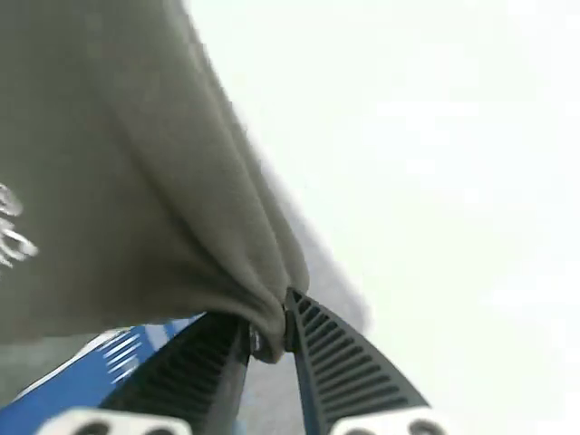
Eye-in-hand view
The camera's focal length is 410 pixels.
- From the camera's point of view, is the surface at column 315, row 218 or the surface at column 211, row 375 farther away? Reply in plain English.
- The more distant is the surface at column 315, row 218.
- From the camera's point of view, is the surface at column 453, row 49 or the surface at column 168, row 371 farther away? Reply in plain English.
- The more distant is the surface at column 453, row 49.
- From the camera's point of view, is the surface at column 298, row 106 or the surface at column 443, row 85 farther away? Reply in plain English.
- The more distant is the surface at column 298, row 106.
- Please report the distance between the lens and the surface at column 229, row 37. In centimeters, please. Reply in plain English.
- Roughly 44.7 centimeters.
